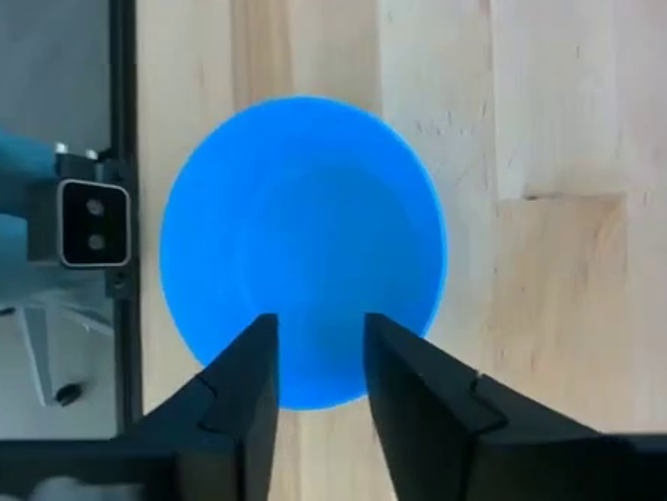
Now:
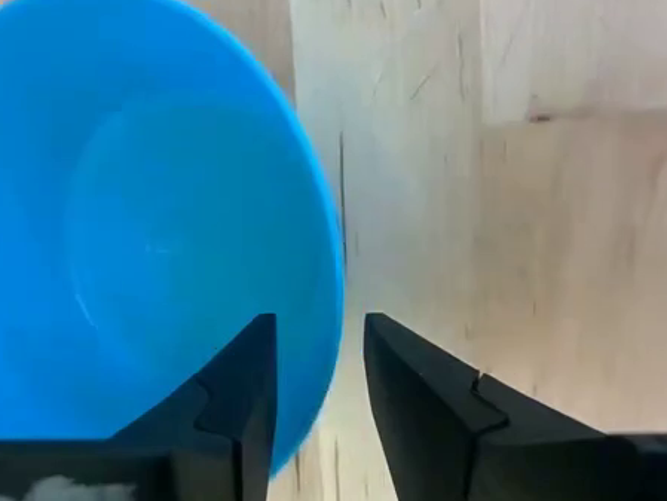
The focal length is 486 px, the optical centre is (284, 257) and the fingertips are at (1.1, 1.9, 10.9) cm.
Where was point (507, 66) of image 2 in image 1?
[511, 167]
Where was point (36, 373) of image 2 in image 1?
[220, 339]
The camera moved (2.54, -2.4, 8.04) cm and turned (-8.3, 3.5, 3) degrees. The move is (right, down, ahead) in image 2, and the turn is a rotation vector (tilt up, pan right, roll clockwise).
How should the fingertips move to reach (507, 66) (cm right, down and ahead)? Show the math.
Match in image 1: (511, 167)
Lens distortion: small
With the camera's turn undone = (511, 167) rotated by (8.3, -3.5, -3) degrees = (477, 84)
Disparity in x = 477 − 507 = -30 px
Pixels from centre = 477 − 284 = 193 px
Depth = (focal length × move right − pixels from centre × move ahead) ÷ disparity = (486 × 2.54 − 193 × 8.04) ÷ (-30) = (1234.44 − 1551.72) ÷ (-30) = -317.28 ÷ (-30) = 10.6 cm
Right of the camera = (x − centre x) × depth ÷ focal length = (507 − 284) × 10.6 ÷ 486 = 4.9 cm
Down from the camera = (y − centre y) × depth ÷ focal length = (66 − 257) × 10.6 ÷ 486 = -4.2 cm
From the fingertips = (right, down, depth) − fingertips = (4.9, -4.2, 10.6) − (1.1, 1.9, 10.9) = (3.8, -6.1, -0.3) cm
If I closed now, would that point be between the fingertips? no
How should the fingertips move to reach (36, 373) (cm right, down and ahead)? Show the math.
Match in image 1: (220, 339)
Lens distortion: small
With the camera's turn undone = (220, 339) rotated by (8.3, -3.5, -3) degrees = (193, 272)
Disparity in x = 193 − 36 = 157 px
Pixels from centre = 193 − 284 = -91 px
Depth = (focal length × move right − pixels from centre × move ahead) ÷ disparity = (486 × 2.54 − (-91) × 8.04) ÷ 157 = (1234.44 − (-731.64)) ÷ 157 = 1966.08 ÷ 157 = 12.5 cm
Right of the camera = (x − centre x) × depth ÷ focal length = (36 − 284) × 12.5 ÷ 486 = -6.4 cm
Down from the camera = (y − centre y) × depth ÷ focal length = (373 − 257) × 12.5 ÷ 486 = 3.0 cm
From the fingertips = (right, down, depth) − fingertips = (-6.4, 3.0, 12.5) − (1.1, 1.9, 10.9) = (-7.5, 1.1, 1.6) cm
If I closed now, would that point be between the fingertips? no
